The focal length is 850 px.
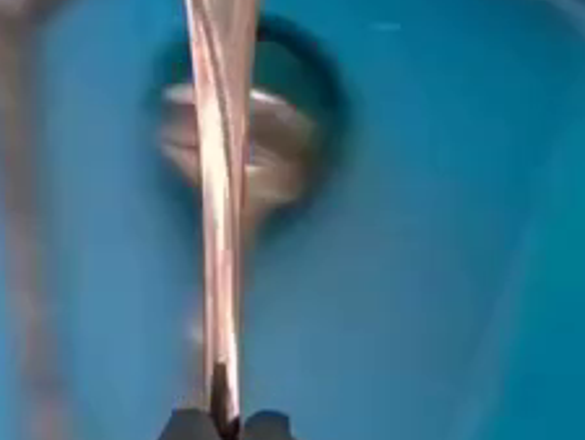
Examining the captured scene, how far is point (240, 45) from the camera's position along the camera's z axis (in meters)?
0.119

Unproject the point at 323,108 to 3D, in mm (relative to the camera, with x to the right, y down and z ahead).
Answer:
(5, -23, 180)

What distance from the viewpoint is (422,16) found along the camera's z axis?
0.204 metres

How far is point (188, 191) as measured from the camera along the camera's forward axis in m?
0.172

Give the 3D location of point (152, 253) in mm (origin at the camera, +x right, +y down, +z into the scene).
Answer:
(-28, 7, 164)

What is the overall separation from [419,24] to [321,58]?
0.089 feet

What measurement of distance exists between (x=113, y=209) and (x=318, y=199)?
0.137ft

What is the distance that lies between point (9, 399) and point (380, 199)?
0.084 m

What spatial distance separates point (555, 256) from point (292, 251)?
0.050 meters

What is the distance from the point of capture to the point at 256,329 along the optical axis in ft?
0.526

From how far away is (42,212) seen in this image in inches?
6.45

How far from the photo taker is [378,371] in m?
0.160

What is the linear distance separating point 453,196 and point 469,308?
0.081 feet

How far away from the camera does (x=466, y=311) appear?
16.9 centimetres

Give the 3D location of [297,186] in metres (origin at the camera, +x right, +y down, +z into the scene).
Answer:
(0.000, -0.006, 0.173)

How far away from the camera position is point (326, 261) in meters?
0.170

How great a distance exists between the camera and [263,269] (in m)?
0.167

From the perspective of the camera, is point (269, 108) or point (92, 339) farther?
point (269, 108)

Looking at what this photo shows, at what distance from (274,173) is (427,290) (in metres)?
0.037
